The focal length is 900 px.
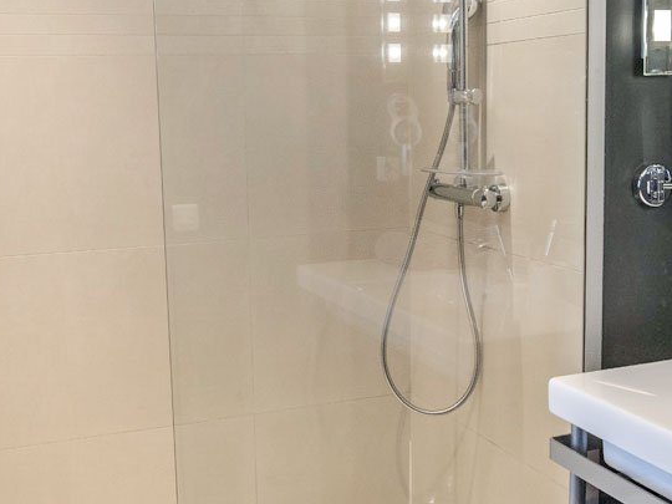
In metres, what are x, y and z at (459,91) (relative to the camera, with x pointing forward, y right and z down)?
(1.69, 0.23, -0.30)

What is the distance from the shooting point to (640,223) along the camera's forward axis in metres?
1.84

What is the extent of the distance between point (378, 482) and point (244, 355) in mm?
374

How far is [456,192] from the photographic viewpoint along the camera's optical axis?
1.74 meters

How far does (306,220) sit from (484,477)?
0.67m

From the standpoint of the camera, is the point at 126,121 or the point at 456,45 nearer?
the point at 456,45

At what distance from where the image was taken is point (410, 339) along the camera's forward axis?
1.80 metres

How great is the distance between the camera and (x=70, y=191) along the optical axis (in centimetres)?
242

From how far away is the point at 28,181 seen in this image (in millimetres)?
2378

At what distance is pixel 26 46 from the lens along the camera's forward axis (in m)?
2.34

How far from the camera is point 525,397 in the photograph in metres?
1.91

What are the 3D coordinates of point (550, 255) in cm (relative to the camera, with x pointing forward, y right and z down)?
(184, 44, 1)

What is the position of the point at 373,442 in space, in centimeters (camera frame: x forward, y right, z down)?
(182, 8, 38)

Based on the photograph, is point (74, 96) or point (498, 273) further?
point (74, 96)

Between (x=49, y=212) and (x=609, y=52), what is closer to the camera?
(x=609, y=52)

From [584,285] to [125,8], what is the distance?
1423 millimetres

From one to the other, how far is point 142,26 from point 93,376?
38.6 inches

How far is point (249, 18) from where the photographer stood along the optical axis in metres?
1.68

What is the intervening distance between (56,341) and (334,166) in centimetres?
114

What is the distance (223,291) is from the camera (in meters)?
1.80

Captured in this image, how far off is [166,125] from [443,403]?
83 cm
